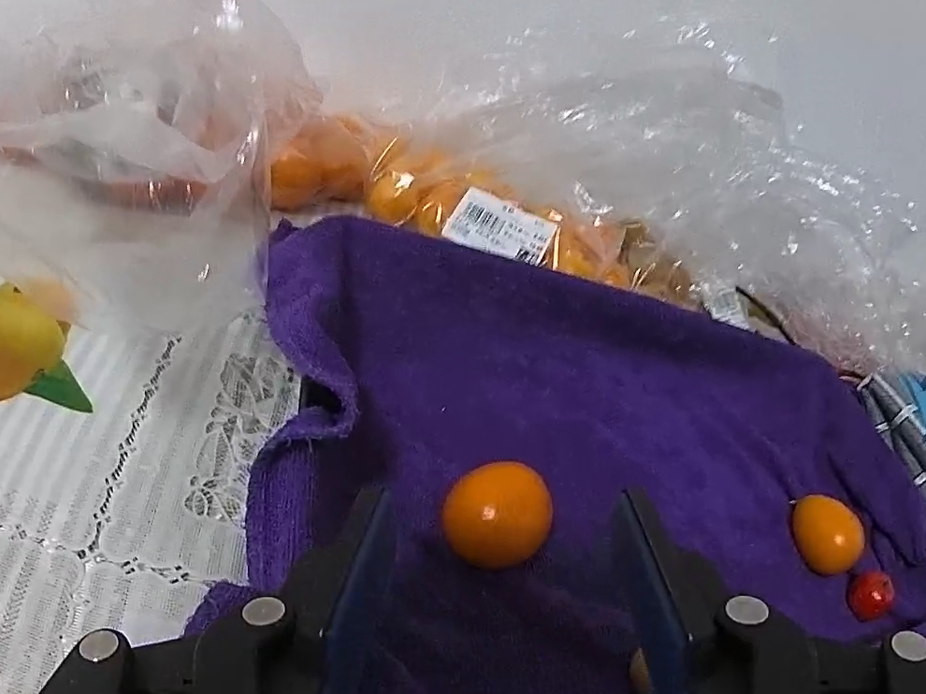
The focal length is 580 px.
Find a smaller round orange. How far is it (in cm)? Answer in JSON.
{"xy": [495, 513], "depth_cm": 15.9}
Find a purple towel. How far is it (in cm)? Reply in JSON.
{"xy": [454, 357], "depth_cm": 24.6}
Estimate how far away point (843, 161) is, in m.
0.43
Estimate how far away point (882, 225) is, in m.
0.36
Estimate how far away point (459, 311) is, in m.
0.26
